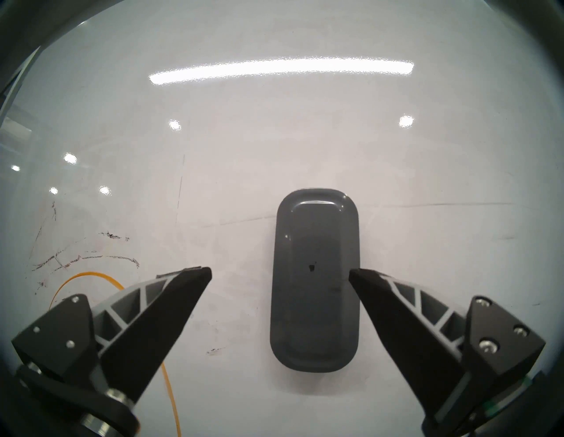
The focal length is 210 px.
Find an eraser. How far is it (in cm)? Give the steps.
Pixel: (314, 280)
Edges: (313, 372), (319, 188)
Apparent size = √((319 − 313)² + (372 − 188)²) = 184 px
Physical size ≈ 12.7 cm
Distance from the camera = focal length × physical size ÷ apparent size = 210 × 12.7 ÷ 184 = 14.5 cm
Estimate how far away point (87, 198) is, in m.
0.21
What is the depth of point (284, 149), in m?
0.19
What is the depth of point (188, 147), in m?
0.21
